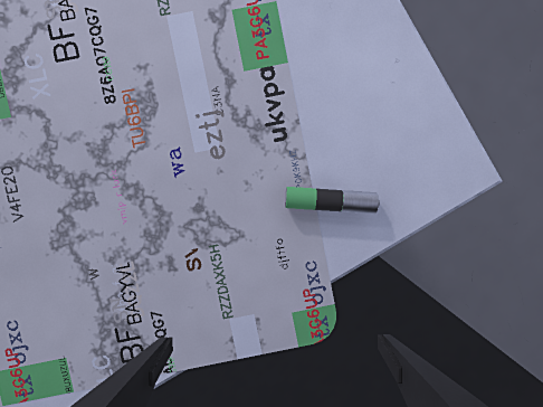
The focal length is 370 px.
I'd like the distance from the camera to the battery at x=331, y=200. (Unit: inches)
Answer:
About 6.9 in.
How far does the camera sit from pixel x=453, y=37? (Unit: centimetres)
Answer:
The camera is 79.3 cm from pixel x=453, y=37.
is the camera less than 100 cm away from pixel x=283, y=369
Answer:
Yep
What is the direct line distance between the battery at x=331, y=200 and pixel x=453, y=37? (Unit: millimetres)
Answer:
I get 803 mm.
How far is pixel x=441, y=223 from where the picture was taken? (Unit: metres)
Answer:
I'd estimate 0.828 m.
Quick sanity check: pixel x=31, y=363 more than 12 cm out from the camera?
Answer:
Yep
